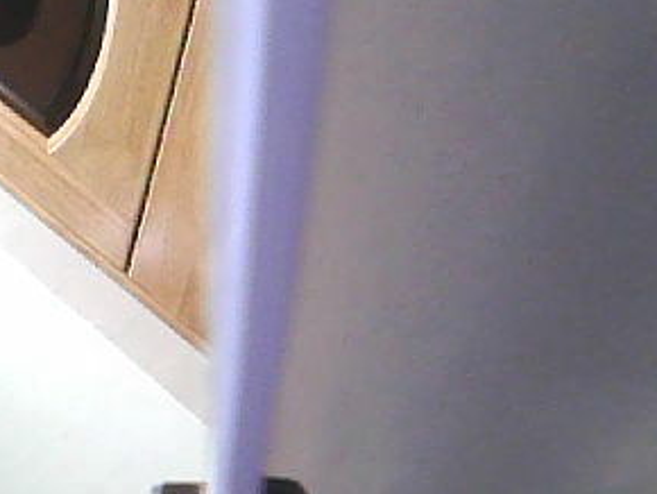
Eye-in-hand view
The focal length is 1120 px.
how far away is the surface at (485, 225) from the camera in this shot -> Approx. 0.234 meters.
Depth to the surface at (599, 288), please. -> Approx. 0.239 meters.
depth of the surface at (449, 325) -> Approx. 0.252 meters.
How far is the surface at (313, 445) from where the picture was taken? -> Approx. 0.301 meters.
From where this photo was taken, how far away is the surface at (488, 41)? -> Approx. 0.216 meters.
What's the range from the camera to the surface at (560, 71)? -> Approx. 0.214 meters.
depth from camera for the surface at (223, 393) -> Approx. 0.120 meters.
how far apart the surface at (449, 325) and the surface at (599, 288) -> Approx. 0.033 meters.
